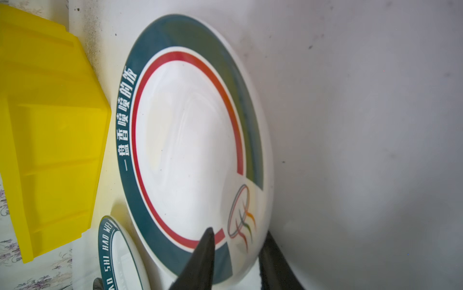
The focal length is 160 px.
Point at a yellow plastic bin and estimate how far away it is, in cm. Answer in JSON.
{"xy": [55, 110], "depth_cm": 17.9}
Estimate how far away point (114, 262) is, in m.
0.27
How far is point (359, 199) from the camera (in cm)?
6.6
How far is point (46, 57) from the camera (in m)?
0.21
